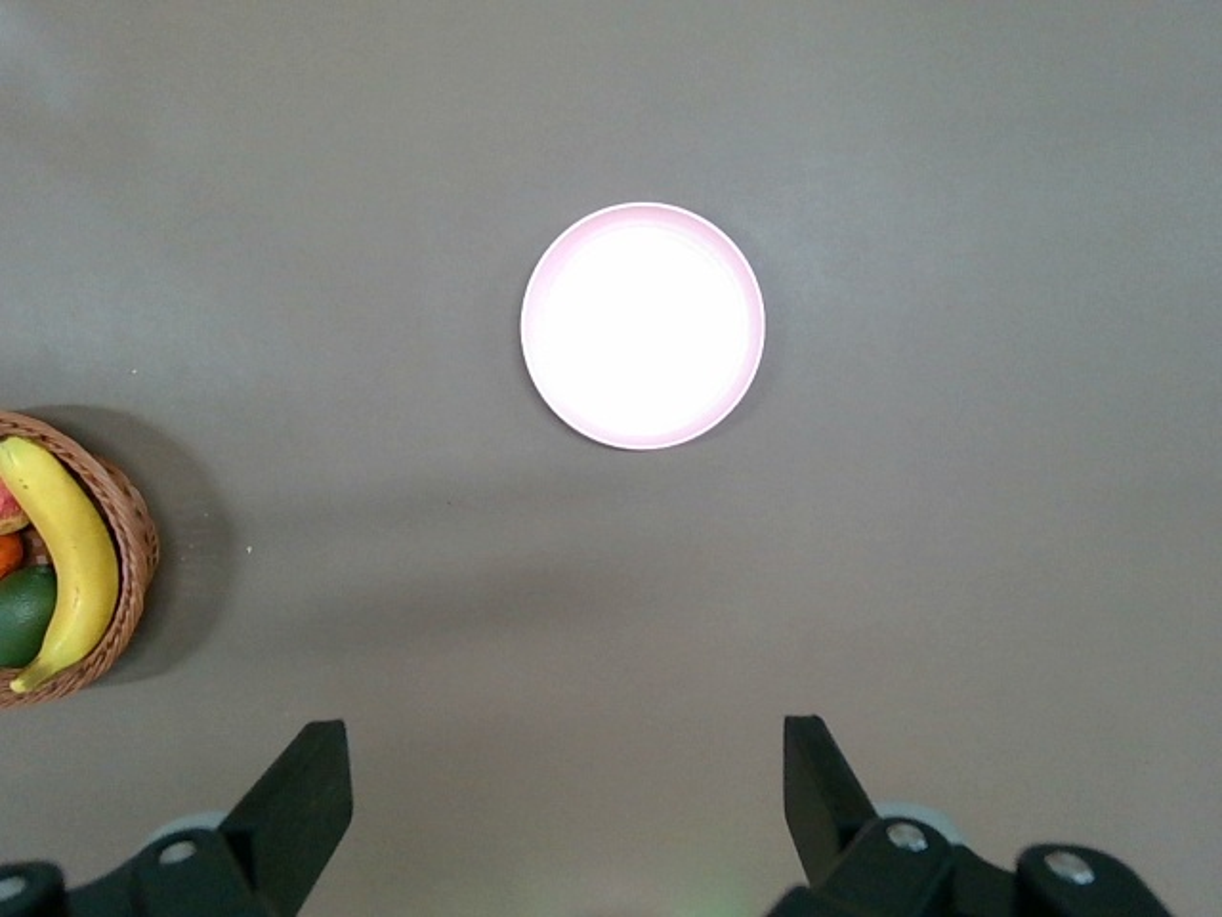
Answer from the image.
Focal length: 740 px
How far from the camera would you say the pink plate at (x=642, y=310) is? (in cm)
60.4 cm

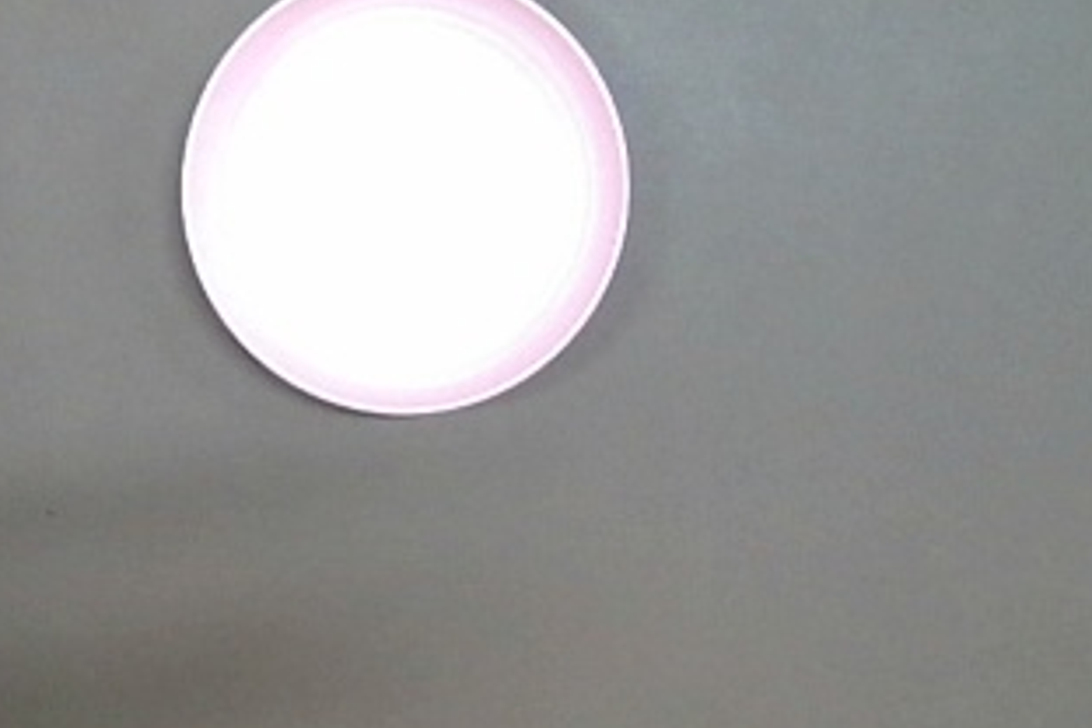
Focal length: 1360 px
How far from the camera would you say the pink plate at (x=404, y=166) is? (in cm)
60.5 cm

